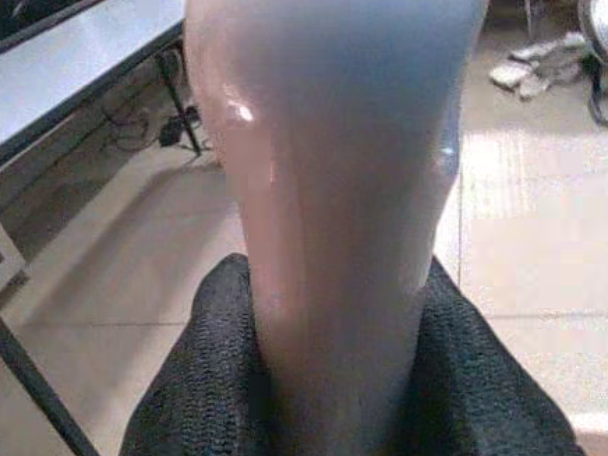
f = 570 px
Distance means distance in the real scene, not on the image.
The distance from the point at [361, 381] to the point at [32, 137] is 30 in.
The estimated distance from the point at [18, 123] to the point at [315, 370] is 30 in.
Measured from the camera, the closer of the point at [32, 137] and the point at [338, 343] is the point at [338, 343].
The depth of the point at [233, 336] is 3 in.
